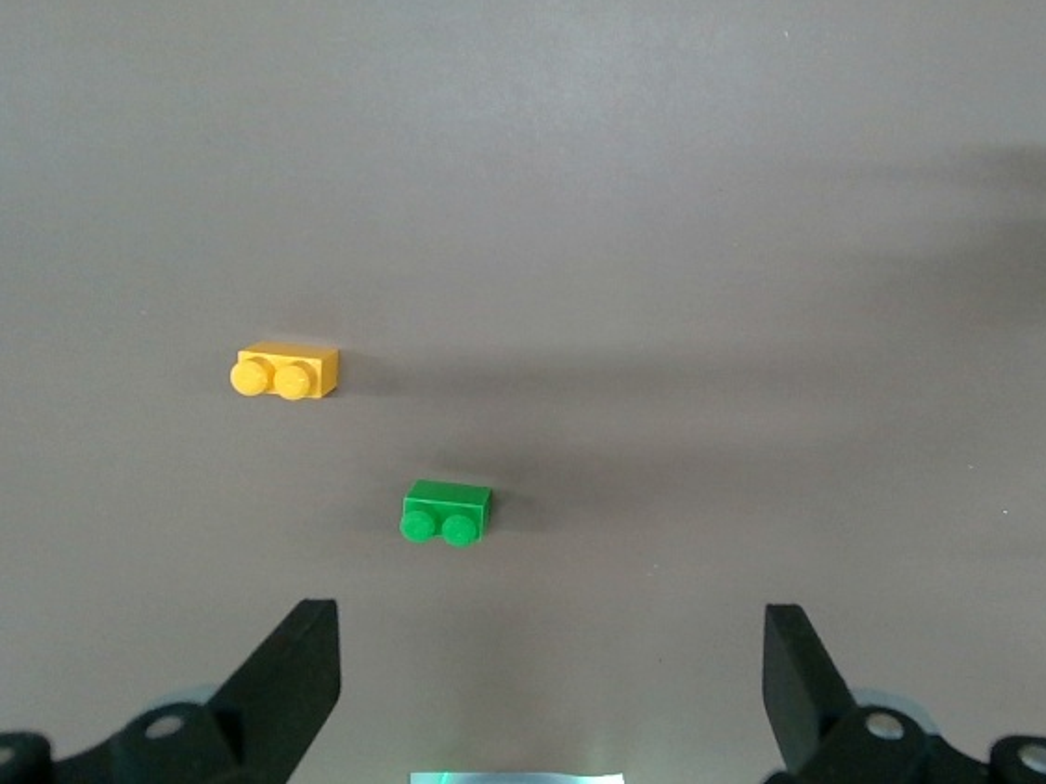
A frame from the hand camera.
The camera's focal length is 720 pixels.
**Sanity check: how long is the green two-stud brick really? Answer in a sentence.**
It's about 0.065 m long.

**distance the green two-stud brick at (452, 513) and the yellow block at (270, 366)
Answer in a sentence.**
It comes to 0.176 m.

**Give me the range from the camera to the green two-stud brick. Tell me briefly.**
About 0.564 m from the camera.

